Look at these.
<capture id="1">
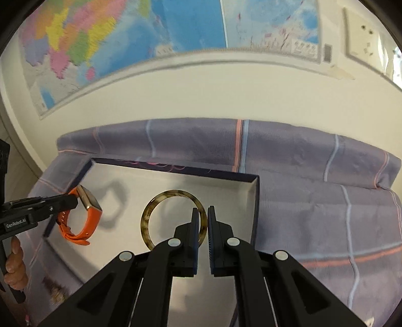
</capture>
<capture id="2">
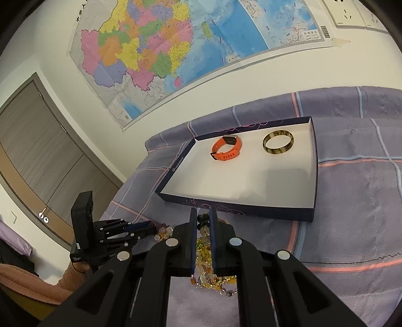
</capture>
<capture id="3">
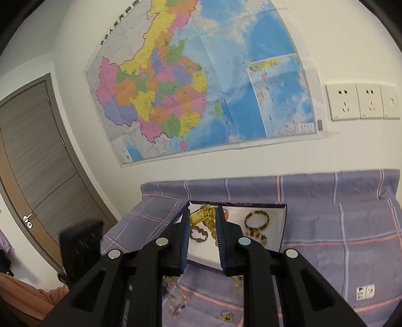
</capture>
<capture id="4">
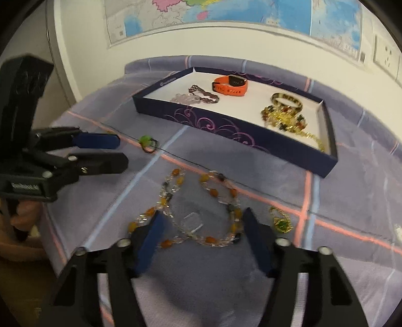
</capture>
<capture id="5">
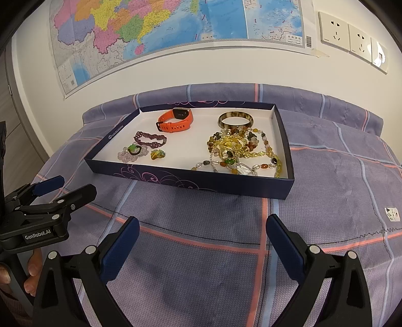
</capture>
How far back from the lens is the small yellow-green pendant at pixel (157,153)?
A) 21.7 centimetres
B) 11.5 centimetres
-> A
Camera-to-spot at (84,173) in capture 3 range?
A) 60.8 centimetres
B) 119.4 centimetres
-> B
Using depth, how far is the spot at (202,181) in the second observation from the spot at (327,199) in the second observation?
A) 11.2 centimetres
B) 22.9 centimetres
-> B
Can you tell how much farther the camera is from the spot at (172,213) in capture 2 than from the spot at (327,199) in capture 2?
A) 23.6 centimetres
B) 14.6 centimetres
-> B
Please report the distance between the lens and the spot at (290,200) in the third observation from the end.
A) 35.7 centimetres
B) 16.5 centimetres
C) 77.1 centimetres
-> A
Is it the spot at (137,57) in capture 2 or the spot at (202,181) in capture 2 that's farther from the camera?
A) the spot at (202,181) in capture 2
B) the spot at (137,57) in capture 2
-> B
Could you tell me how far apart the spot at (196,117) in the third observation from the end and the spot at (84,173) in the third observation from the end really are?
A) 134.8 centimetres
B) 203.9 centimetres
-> A
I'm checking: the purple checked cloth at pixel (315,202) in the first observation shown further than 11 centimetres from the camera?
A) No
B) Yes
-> B
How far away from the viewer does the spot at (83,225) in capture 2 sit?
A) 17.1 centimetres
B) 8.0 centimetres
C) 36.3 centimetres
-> A
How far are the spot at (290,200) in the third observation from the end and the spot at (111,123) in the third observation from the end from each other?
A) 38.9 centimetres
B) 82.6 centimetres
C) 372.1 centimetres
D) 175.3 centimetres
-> B
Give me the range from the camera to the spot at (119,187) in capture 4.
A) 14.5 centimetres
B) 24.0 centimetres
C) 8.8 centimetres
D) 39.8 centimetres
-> A
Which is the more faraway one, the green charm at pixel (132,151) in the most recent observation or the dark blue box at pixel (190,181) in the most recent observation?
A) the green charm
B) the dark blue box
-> A
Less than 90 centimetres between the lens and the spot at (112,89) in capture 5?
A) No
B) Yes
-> B
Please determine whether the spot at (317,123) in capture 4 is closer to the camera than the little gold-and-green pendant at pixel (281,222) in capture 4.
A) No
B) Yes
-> A
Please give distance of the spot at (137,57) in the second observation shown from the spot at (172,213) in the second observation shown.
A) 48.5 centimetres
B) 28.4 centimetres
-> A
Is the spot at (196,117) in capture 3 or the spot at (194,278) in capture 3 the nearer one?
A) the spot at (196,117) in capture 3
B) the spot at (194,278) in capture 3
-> B
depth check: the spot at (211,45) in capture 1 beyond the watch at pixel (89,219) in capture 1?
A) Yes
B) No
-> A
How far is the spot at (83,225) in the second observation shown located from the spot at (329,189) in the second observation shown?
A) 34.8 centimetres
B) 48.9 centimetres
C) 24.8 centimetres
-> A
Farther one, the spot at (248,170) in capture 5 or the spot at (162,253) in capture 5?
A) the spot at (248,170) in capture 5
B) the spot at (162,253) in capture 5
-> A
